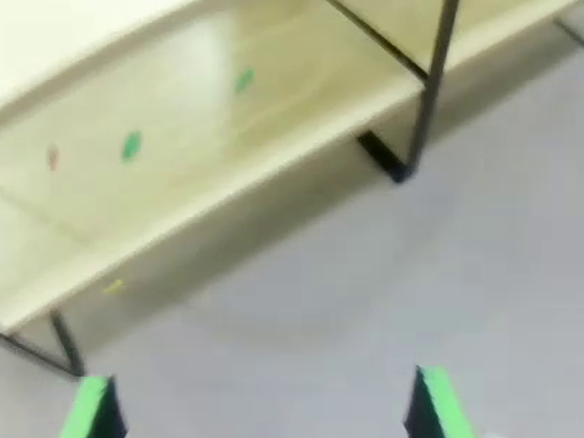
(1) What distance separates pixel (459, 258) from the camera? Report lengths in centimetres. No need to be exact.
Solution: 53 cm.
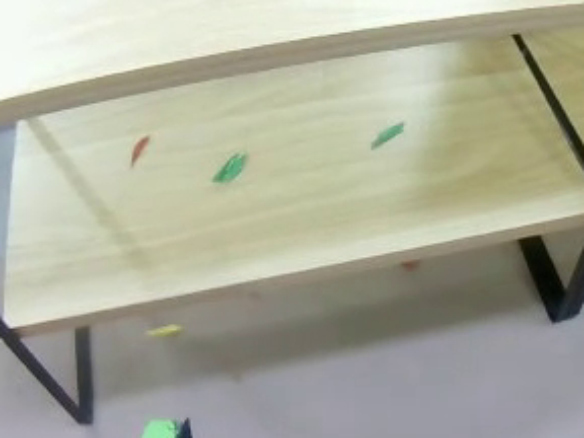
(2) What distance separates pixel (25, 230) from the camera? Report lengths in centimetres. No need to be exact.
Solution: 49 cm.
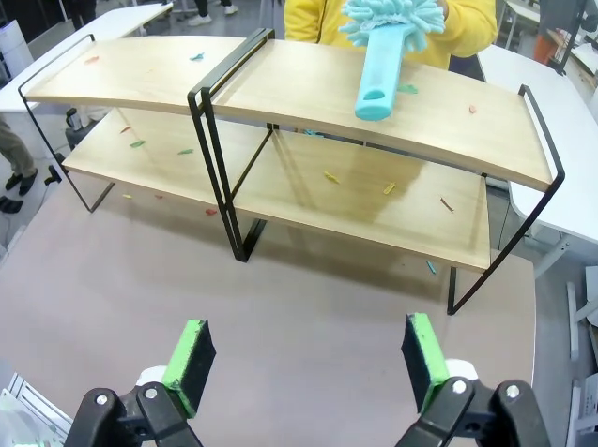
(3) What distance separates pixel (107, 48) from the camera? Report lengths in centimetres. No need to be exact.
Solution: 50 cm.
